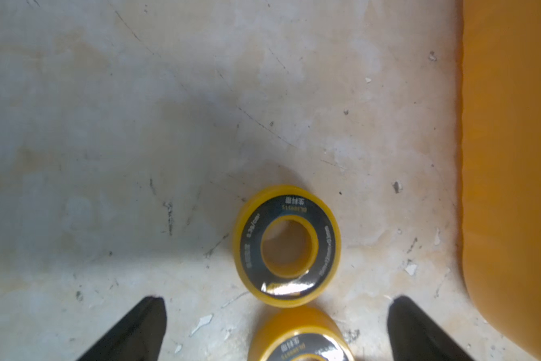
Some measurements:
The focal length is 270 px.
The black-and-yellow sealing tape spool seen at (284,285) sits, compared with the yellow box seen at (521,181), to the left in the photo.
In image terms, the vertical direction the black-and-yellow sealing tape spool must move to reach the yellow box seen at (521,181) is up.
